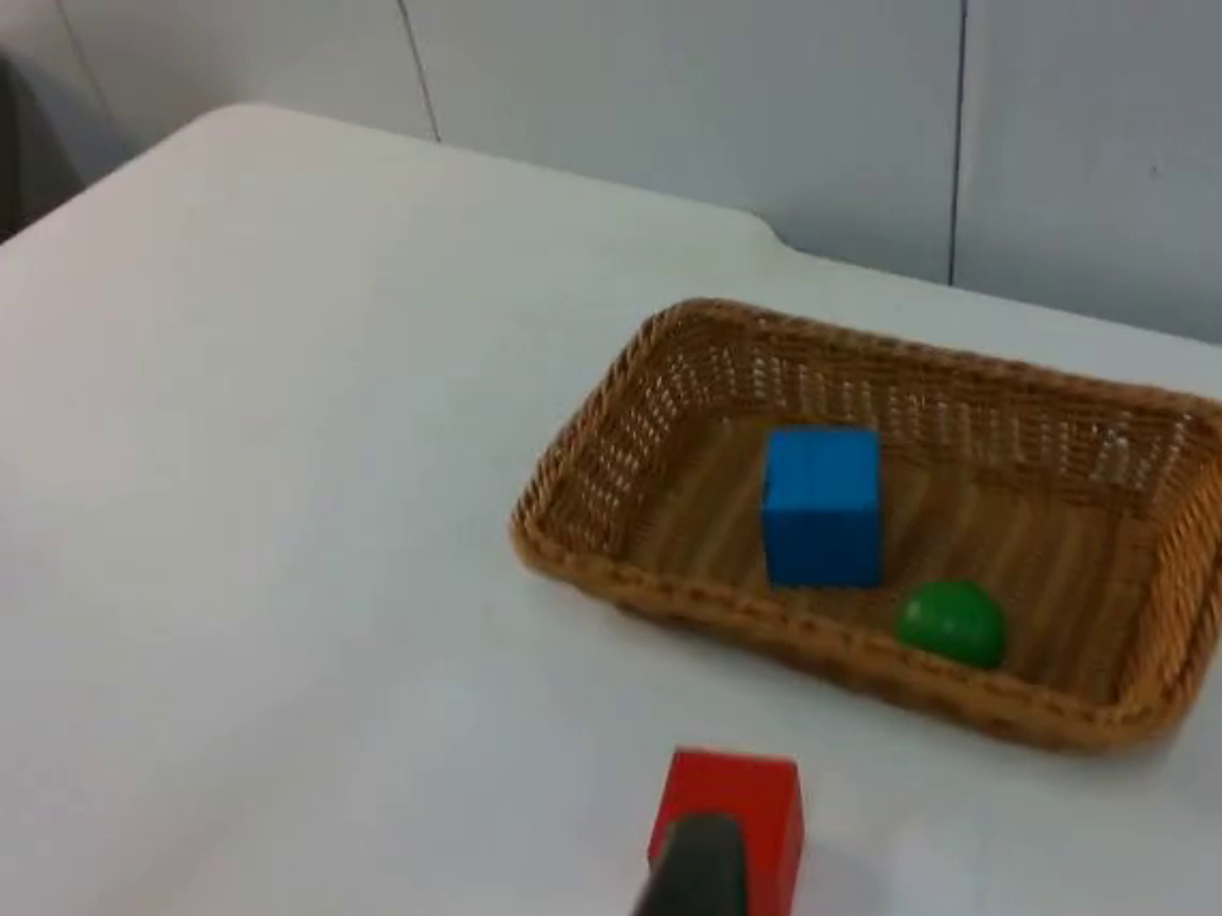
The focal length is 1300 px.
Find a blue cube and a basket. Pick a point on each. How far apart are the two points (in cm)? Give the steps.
Blue cube: at (820, 493), depth: about 55.5 cm
Basket: at (1096, 501), depth: about 61.0 cm
Offset across the image: about 13.4 cm
Depth offset = 61.0 - 55.5 = 5.5 cm
Total distance = sqrt(offset across the image^2 + depth offset^2) = sqrt(13.4^2 + 5.5^2) = 14.5 cm
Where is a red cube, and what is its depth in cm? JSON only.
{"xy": [754, 790], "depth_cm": 47.1}
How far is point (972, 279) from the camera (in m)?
0.807
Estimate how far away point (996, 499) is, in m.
0.624
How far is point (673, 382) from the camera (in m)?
0.667
